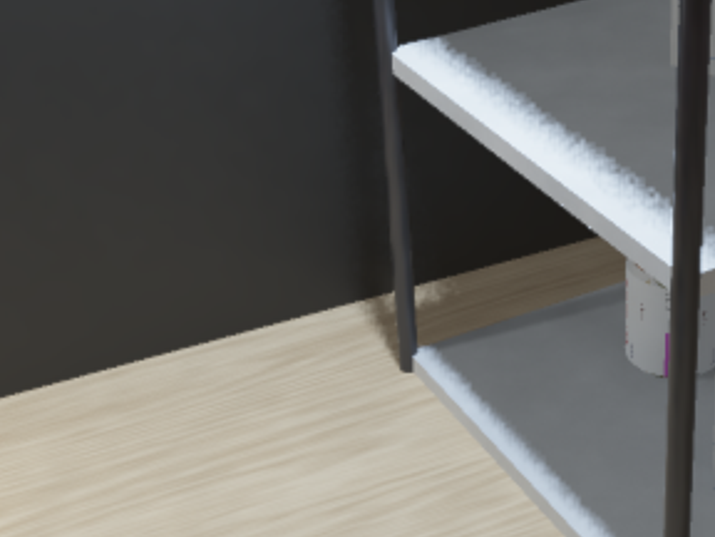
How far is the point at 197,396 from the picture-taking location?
4.404ft

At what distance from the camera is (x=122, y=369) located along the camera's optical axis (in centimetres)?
138.6

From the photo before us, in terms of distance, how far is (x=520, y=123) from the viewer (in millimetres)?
1086

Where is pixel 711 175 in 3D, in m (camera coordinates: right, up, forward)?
(0.220, 0.058, 1.003)

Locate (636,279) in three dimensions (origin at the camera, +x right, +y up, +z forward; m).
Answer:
(0.217, -0.009, 1.253)

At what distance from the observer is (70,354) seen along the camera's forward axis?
1.367m

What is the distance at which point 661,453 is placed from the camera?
3.948 feet

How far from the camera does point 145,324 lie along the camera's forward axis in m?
1.380

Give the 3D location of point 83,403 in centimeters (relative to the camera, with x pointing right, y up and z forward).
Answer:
(-22.7, -11.2, 134.6)

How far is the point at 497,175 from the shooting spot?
4.733 feet

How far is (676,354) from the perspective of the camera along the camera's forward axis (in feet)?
3.022

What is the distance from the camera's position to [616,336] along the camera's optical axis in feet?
4.402
